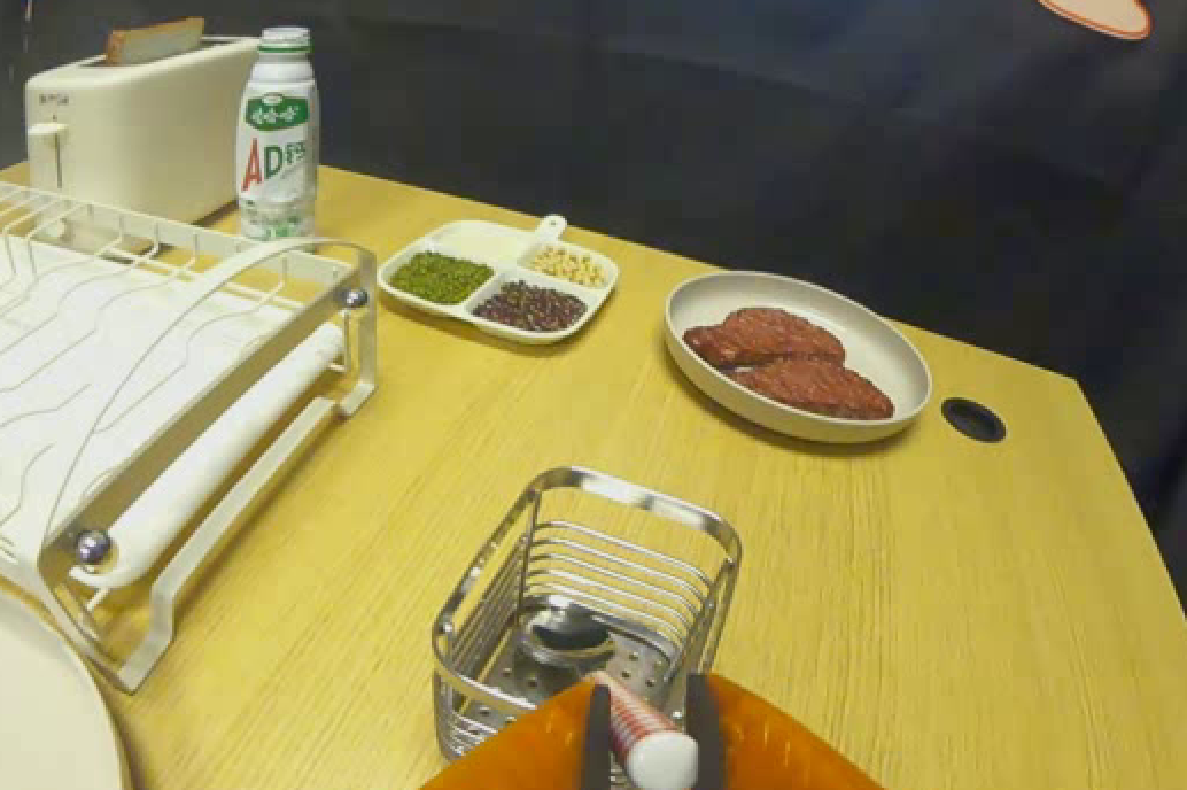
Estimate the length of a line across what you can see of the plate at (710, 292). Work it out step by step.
Real size ≈ 19.9 cm
Edges: (667, 315), (929, 402)
Size in pixels = sqrt((929 - 667)^2 + (402 - 315)^2) = 276 px
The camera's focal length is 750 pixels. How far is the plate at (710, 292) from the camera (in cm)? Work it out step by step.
Distance = focal length * real size / size in pixels = 750 * 19.9 / 276 = 54.1 cm
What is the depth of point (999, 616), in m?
0.355
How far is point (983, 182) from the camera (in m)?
0.754
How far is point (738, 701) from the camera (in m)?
0.130
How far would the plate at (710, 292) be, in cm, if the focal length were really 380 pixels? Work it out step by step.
Distance = focal length * real size / size in pixels = 380 * 19.9 / 276 = 27.4 cm
